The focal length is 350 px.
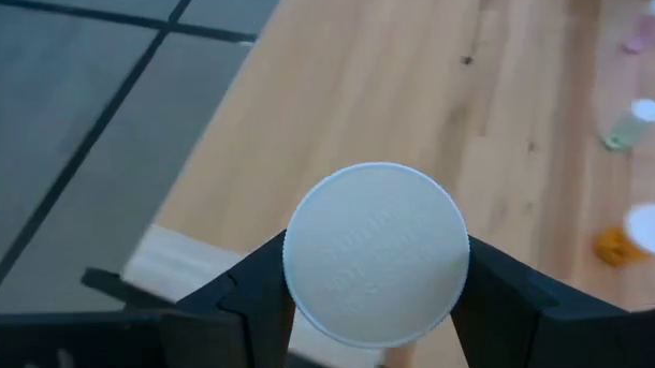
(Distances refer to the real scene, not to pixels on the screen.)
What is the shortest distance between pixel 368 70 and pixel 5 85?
253.4 cm

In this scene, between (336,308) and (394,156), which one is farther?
(394,156)

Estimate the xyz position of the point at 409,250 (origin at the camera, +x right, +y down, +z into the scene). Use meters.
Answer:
(0.019, 0.016, 0.082)

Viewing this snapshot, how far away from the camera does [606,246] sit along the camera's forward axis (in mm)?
339

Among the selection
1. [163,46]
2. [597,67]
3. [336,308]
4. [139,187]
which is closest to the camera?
[336,308]

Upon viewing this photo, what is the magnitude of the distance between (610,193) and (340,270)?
0.417 meters

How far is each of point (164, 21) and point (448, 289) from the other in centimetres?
234.2

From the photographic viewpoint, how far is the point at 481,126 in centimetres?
42.9

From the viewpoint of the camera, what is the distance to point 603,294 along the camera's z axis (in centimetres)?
32.9

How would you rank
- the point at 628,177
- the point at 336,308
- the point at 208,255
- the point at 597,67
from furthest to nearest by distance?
the point at 597,67 → the point at 628,177 → the point at 208,255 → the point at 336,308

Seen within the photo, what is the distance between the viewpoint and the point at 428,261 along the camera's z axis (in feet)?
0.268

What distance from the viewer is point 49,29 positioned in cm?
213.6

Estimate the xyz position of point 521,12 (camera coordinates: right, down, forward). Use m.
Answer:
(0.281, -0.249, 0.493)

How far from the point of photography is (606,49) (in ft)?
1.454

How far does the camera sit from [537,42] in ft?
1.532

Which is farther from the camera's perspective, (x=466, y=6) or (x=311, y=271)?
(x=466, y=6)

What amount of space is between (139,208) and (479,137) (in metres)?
1.446

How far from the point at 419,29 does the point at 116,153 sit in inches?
66.45

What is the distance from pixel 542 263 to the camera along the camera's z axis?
0.350 m

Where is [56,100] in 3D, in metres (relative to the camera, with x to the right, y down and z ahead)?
(-1.444, -0.446, 1.860)

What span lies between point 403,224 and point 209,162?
0.243 metres

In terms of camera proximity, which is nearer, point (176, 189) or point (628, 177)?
point (176, 189)

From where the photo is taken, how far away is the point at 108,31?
6.680 feet
